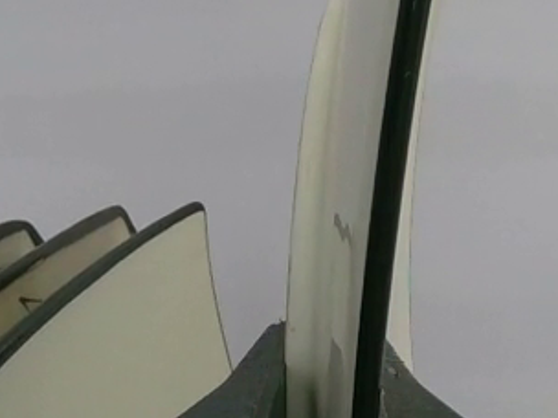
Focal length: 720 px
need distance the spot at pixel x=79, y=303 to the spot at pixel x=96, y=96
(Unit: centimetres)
approx 36.5 centimetres
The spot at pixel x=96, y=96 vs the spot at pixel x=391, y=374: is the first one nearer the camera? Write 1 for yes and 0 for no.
0
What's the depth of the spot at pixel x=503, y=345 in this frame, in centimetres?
It's roughly 53.1 centimetres from the lens.
